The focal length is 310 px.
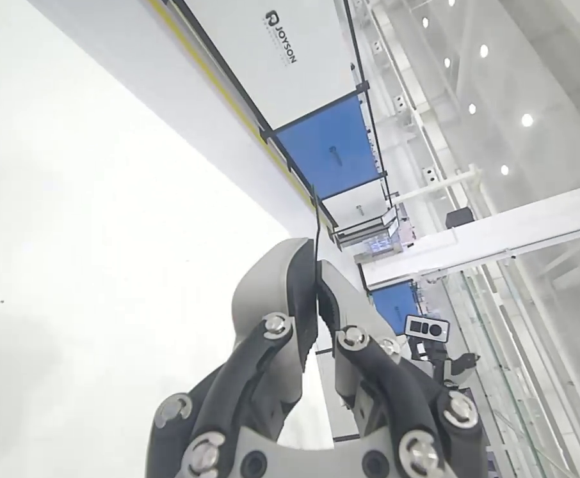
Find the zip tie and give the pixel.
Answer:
(319, 231)

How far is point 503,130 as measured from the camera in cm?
446.6

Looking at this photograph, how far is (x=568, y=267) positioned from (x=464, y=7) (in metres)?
4.467

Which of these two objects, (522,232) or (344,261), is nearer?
(522,232)

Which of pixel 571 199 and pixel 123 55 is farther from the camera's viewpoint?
pixel 571 199

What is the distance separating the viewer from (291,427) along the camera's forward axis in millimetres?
487

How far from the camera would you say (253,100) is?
250.0 centimetres

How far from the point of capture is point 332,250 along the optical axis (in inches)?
150.19

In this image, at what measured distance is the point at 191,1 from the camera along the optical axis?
192.6 centimetres

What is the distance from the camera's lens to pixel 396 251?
13.614ft

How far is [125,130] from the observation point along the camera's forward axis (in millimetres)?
389

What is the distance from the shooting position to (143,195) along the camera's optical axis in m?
0.378

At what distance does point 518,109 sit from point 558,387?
170.18 inches

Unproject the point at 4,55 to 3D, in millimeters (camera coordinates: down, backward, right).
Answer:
(-161, -284, -250)

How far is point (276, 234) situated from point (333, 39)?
2.000 meters

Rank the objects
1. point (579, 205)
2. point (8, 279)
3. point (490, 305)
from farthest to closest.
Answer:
point (490, 305) > point (579, 205) > point (8, 279)

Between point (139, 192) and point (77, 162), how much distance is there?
0.231 feet

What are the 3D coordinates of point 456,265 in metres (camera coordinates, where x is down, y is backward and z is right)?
(0.359, -3.655, 2.254)
